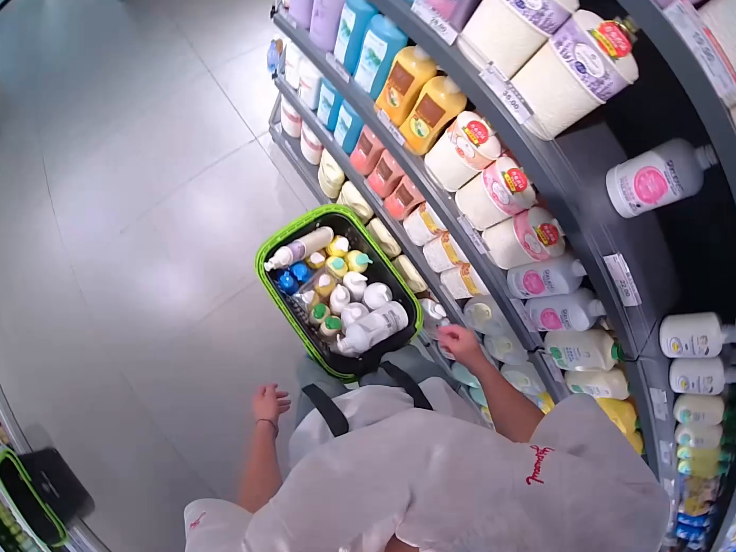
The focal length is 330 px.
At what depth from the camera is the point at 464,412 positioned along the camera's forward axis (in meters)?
0.502

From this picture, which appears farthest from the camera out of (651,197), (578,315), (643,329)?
(578,315)

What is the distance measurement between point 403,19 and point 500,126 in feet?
0.842

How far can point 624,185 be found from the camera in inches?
15.99

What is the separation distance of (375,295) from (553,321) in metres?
0.568

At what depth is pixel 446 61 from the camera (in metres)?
0.437

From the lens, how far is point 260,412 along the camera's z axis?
1.948 feet

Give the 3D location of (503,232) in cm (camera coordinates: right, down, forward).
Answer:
(30.5, -9.7, 68.1)

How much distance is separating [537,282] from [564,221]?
0.225m

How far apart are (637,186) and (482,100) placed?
0.970ft

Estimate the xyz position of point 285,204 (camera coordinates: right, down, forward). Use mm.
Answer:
(-429, -374, 1632)

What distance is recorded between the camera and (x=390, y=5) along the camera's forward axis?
424 millimetres

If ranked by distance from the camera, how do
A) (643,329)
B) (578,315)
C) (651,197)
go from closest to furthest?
(651,197)
(643,329)
(578,315)

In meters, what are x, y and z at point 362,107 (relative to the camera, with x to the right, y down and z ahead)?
(-0.012, -0.419, 0.733)

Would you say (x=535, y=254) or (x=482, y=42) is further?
(x=535, y=254)

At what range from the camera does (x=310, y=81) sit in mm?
875

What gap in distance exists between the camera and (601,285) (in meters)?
0.441

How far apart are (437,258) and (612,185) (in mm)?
619

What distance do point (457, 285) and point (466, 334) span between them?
1.152ft

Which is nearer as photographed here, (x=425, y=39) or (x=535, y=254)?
(x=425, y=39)

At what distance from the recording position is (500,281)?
726 mm

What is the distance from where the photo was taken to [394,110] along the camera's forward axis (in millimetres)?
666
